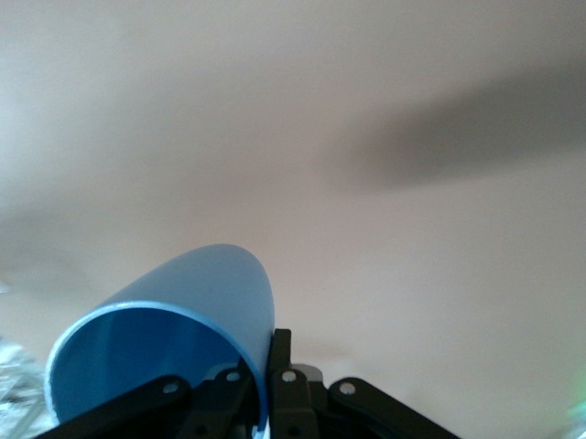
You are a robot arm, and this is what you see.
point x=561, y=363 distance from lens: 17.3 inches
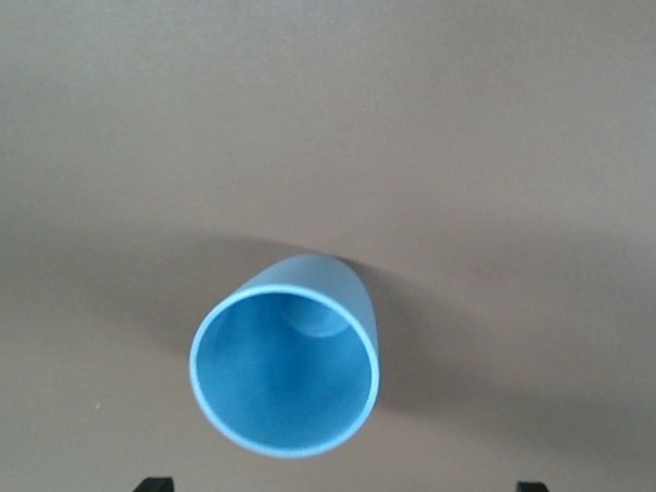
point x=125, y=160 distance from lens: 13.3 inches
